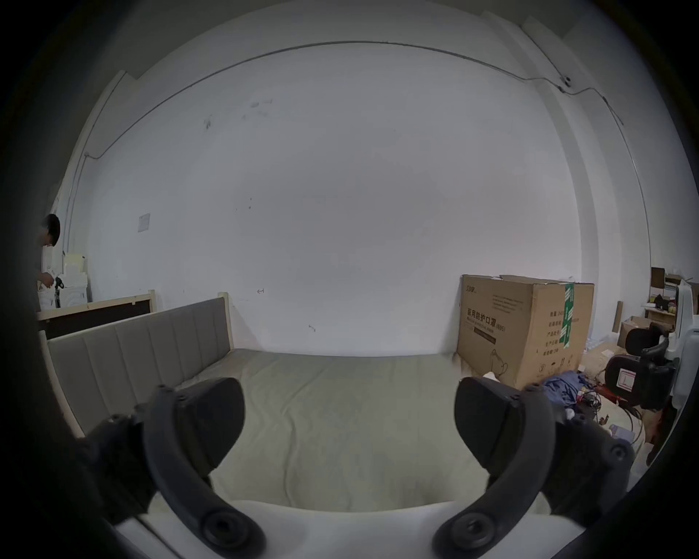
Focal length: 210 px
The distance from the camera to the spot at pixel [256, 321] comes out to 1.24 m.
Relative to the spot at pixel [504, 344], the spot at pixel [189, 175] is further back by 0.50 m.
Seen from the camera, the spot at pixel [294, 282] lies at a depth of 1.22 m.
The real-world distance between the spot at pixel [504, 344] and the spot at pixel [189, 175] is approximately 2.33 m.
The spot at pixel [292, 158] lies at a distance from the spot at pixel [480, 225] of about 1.29 m.
